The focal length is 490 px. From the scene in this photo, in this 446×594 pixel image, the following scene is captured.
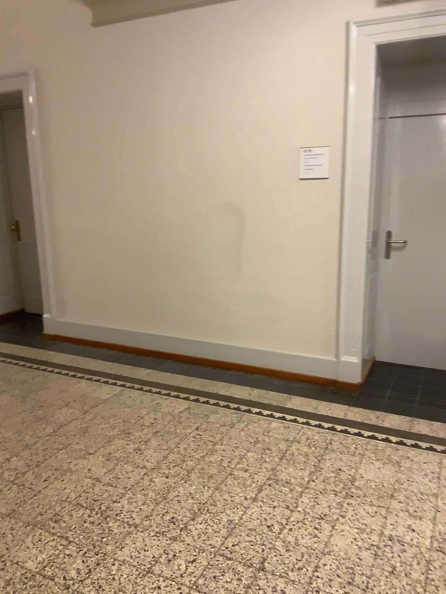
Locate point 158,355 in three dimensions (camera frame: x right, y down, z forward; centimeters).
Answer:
(-57, 57, 437)

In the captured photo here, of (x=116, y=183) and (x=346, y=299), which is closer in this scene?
(x=346, y=299)

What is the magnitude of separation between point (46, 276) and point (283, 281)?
8.13ft

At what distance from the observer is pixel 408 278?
13.0 ft

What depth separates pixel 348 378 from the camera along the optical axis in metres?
3.63

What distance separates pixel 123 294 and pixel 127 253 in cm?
40

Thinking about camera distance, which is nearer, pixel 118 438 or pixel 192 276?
pixel 118 438

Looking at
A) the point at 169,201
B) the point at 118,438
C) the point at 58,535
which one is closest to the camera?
the point at 58,535

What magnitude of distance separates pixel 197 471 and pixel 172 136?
2.57m

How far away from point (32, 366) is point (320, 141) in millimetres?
2953

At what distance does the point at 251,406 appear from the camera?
3412 mm

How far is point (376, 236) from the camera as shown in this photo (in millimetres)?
3830

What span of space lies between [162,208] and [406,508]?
2.83 metres

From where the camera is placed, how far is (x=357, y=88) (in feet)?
10.6

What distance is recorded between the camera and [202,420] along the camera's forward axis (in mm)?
3225

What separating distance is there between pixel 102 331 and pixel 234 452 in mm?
2244

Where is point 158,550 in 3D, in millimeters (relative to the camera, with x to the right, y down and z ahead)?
(-271, 1100, 2092)

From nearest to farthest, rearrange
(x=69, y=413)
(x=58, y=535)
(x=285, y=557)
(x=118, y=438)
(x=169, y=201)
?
1. (x=285, y=557)
2. (x=58, y=535)
3. (x=118, y=438)
4. (x=69, y=413)
5. (x=169, y=201)

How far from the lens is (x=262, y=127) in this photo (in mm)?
3600

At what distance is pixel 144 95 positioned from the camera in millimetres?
3998

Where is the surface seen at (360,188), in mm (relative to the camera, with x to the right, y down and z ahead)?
(944, -702, 3381)

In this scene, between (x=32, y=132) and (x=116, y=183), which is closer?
(x=116, y=183)

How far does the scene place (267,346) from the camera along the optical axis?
3945 mm
